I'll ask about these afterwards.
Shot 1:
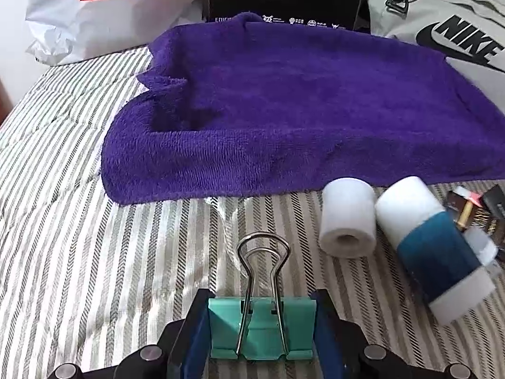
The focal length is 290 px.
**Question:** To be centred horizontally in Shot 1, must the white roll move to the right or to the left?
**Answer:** left

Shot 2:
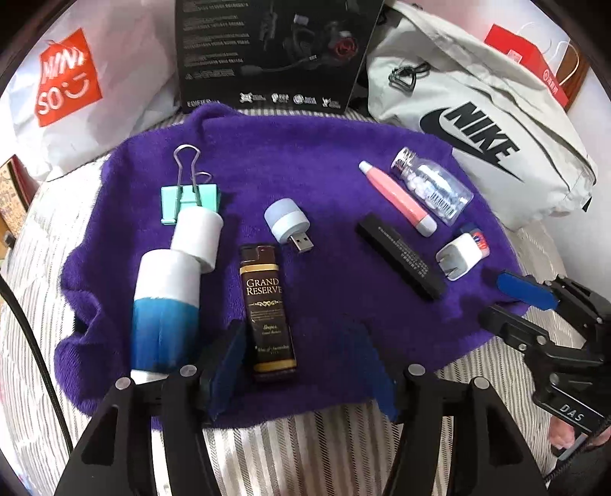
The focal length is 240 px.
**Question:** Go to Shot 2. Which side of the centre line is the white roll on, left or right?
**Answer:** left

